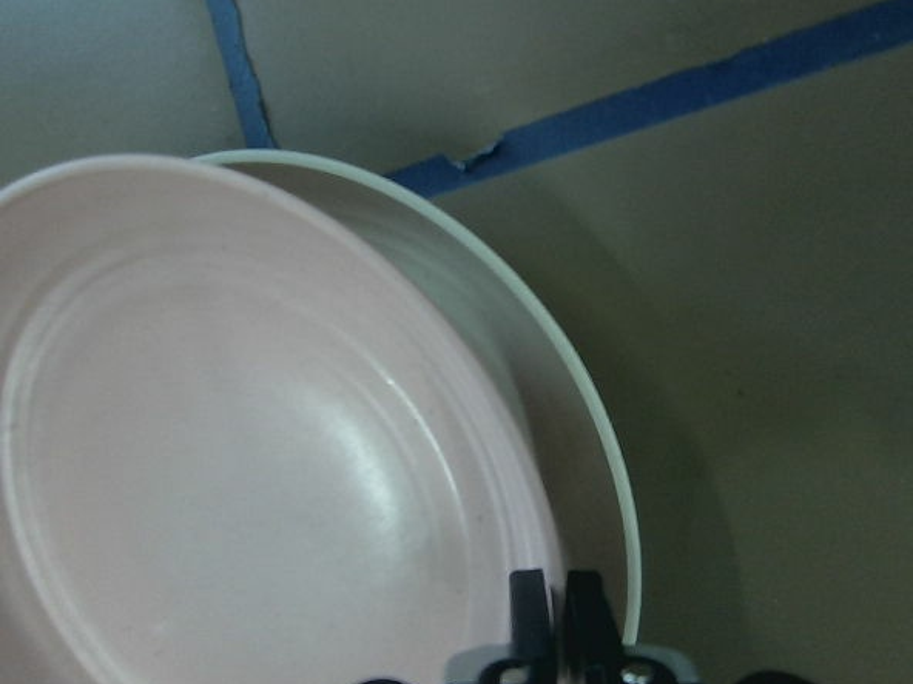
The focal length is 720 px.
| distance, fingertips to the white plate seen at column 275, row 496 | 8.1 cm |
